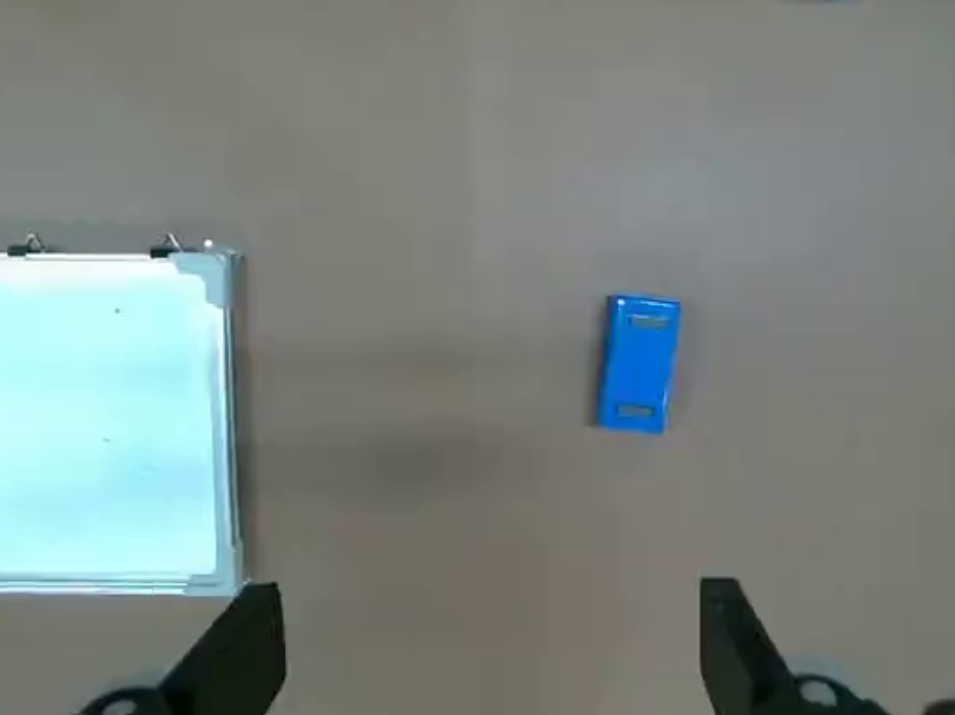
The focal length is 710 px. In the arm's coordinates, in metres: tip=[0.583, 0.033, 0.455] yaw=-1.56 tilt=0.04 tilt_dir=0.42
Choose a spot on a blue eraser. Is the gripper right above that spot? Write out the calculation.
Blue eraser: pixel (641, 322)
Spot straight below the gripper: (536, 358)
Gap right in the picture ≈ 0.083 m
Gap up in the picture ≈ 0.032 m
Picture right, in the arm's axes = (cos(yaw), sin(yaw)) = (cos(-1.56), sin(-1.56)) = (0.011, -1.000)
Picture up, in the arm's axes = (-sin(yaw), cos(yaw)) = (1.000, 0.011)
Move = gap right × picture right + gap up × picture up = 0.083 × (0.011, -1.000) + 0.032 × (1.000, 0.011) = (0.033, -0.083) m
Goal = tip + move = (0.583, 0.033) + (0.033, -0.083) = (0.616, -0.050) m
Distance to move = √(0.033² + (-0.083)²) = 0.089 m
Lined up (within 0.02 m)? 0.089 ≥ 0.02, so no
